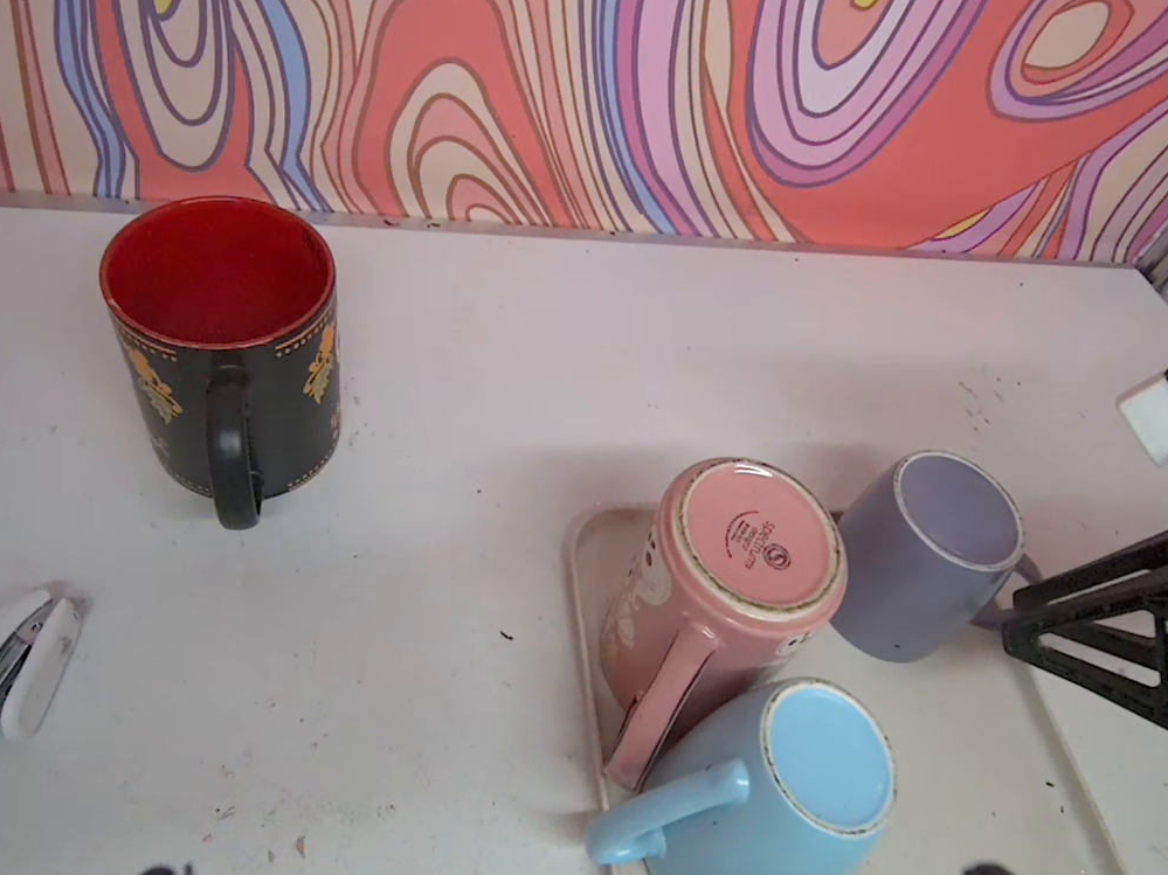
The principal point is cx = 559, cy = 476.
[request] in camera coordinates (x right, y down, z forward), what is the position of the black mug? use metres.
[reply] [-0.193, -0.100, 0.427]
